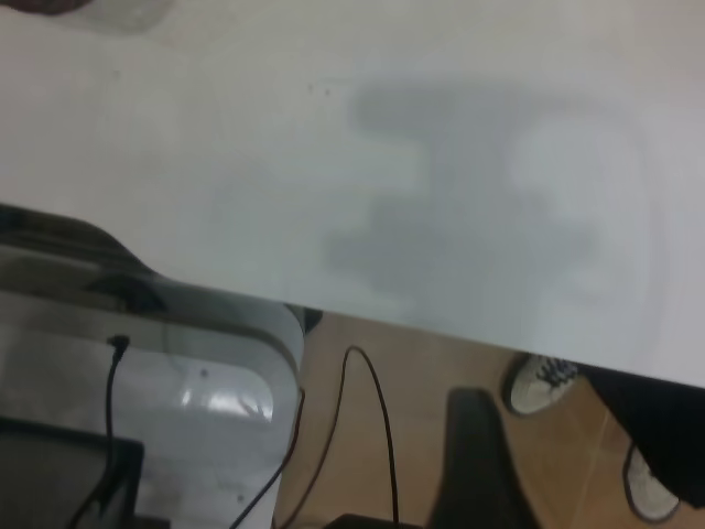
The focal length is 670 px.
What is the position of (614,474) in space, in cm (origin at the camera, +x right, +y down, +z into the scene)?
(62.1, 47.5, 157.1)

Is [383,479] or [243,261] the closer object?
[243,261]

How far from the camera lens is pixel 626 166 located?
1.287 feet

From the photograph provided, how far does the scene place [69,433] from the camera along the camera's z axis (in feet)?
2.35

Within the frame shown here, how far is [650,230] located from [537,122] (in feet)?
0.31

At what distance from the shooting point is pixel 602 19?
37.1 cm

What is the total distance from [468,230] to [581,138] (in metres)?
0.08

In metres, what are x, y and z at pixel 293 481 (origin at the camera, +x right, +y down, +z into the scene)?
(-0.120, 0.479, 1.526)

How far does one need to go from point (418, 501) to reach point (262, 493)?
860mm

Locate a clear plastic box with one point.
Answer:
(176, 364)

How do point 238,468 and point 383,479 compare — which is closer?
point 238,468

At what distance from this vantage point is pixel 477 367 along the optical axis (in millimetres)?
1467

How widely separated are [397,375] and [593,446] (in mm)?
493

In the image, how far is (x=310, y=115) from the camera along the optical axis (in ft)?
1.25

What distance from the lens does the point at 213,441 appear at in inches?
29.81

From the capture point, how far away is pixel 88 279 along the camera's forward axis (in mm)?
910

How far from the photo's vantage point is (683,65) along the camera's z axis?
37.8cm
